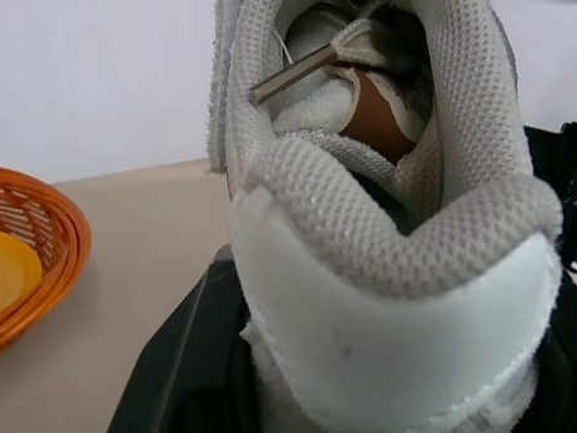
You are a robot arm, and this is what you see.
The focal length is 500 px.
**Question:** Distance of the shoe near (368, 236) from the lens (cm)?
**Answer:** approx. 5.7 cm

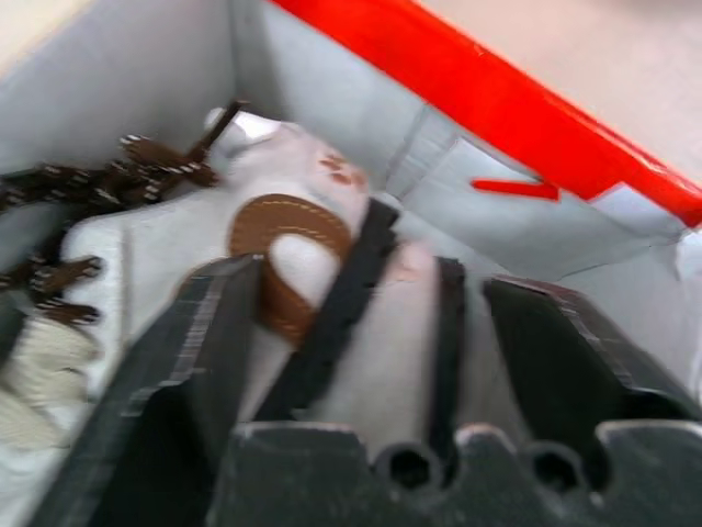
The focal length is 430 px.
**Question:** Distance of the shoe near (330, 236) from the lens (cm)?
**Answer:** approx. 10.8 cm

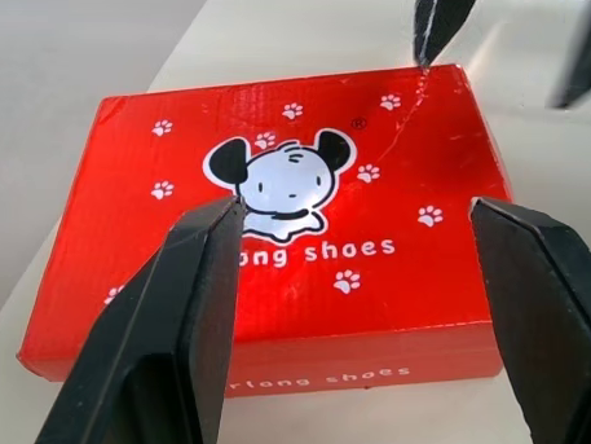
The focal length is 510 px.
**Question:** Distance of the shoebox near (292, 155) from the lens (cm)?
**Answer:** approx. 25.2 cm

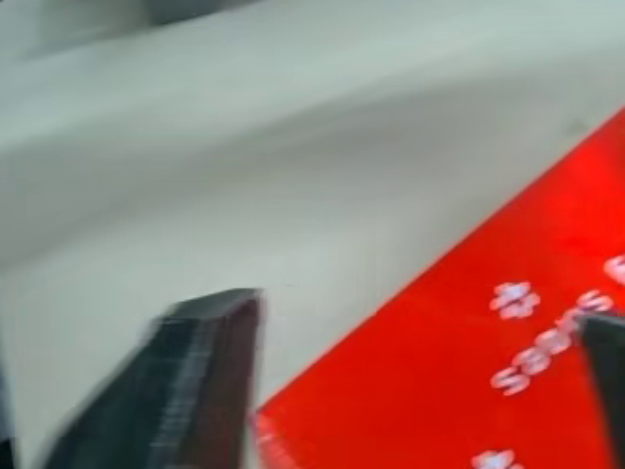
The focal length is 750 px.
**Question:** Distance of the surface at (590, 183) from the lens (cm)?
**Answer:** approx. 21.6 cm

